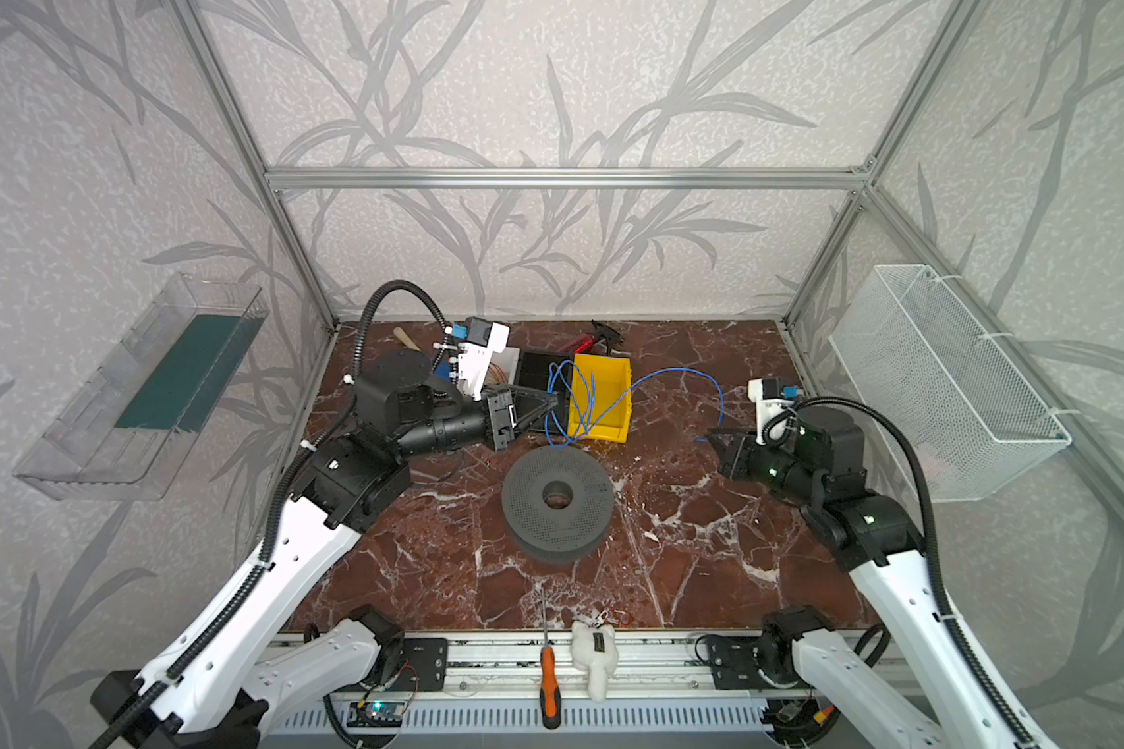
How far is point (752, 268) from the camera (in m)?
1.172
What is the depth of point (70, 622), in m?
0.593
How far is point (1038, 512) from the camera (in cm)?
66.7
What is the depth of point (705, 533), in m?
0.894
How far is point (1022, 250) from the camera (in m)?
0.689
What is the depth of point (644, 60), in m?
0.828
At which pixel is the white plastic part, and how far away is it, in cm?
(594, 648), 73.6 cm
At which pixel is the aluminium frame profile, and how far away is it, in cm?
(278, 180), 95.7 cm
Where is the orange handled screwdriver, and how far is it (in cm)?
(550, 697), 69.8 cm
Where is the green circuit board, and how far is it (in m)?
(367, 714), 0.721 m
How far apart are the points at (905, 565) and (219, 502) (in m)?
1.004
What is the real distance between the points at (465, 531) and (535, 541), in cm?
15.2
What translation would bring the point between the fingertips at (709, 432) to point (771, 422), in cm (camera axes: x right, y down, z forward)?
4.1, -3.0, -11.6
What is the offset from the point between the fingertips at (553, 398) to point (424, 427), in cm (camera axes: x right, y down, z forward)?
-13.7, 2.4, -8.6
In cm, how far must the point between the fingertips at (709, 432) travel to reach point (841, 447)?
23.2
